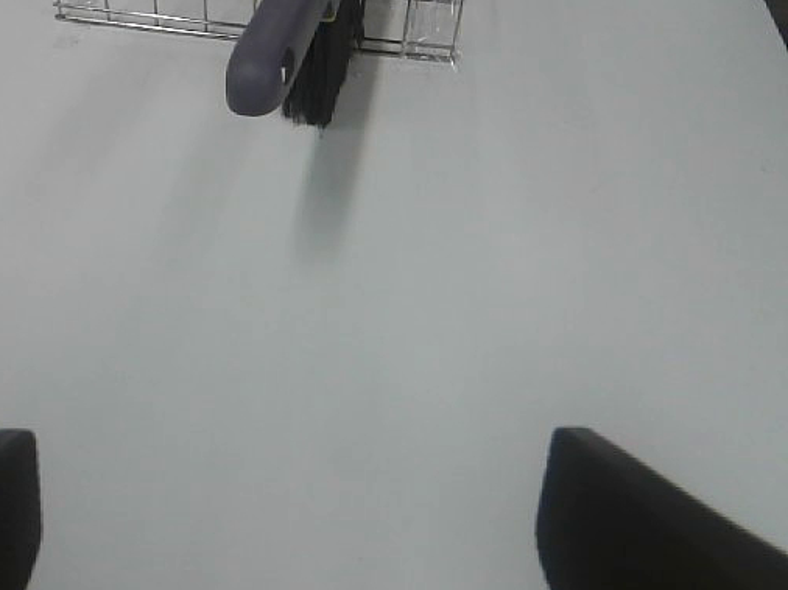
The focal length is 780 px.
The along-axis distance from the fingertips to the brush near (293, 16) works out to 28.6 cm.
